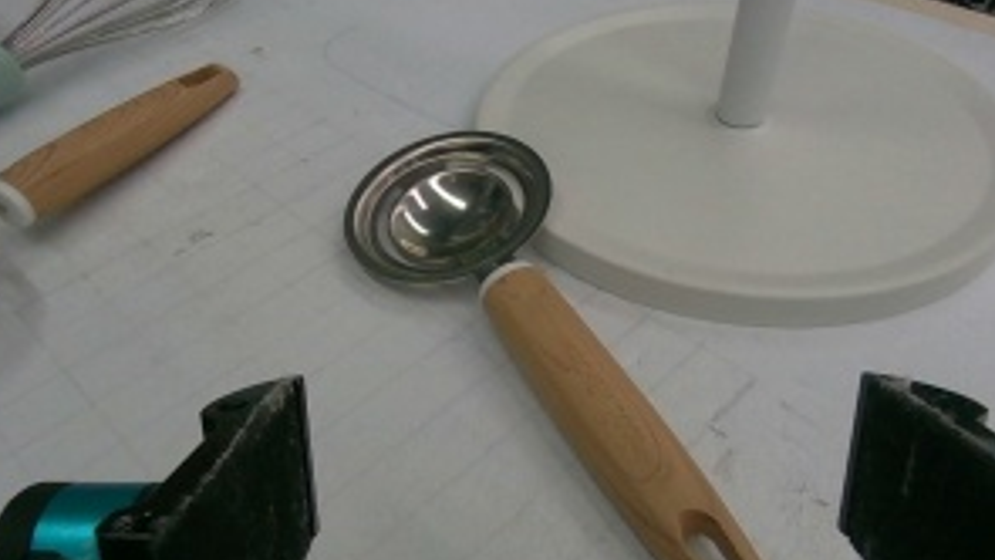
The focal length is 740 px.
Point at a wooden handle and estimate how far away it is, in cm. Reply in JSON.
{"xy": [649, 477], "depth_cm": 17.8}
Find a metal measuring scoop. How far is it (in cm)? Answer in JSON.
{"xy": [450, 200], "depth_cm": 25.7}
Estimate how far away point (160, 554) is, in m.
0.06
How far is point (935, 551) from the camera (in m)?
0.08
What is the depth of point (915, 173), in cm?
25.9
